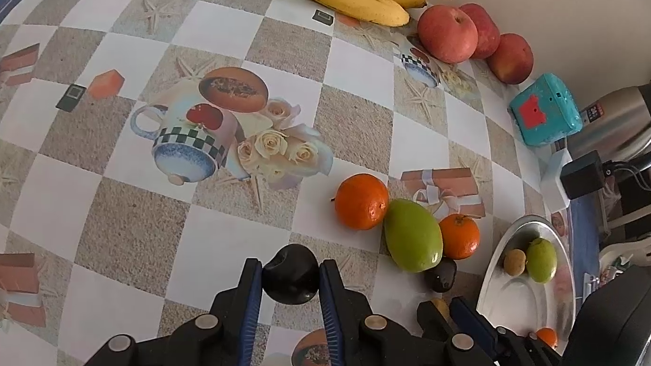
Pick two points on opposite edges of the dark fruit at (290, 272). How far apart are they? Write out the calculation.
Actual size ≈ 2.7 cm
Edges: (290, 243), (290, 305)
Size in pixels = 305 - 243 = 62 px
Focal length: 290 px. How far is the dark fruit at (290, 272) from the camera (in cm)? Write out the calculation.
Depth = focal length × actual size / size in pixels = 290 × 2.7 / 62 = 12.6 cm
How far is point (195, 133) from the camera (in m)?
0.19
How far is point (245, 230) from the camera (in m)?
0.18
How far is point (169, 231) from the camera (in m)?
0.17
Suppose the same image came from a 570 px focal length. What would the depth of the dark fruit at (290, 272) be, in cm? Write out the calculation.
Depth = focal length × actual size / size in pixels = 570 × 2.7 / 62 = 24.8 cm
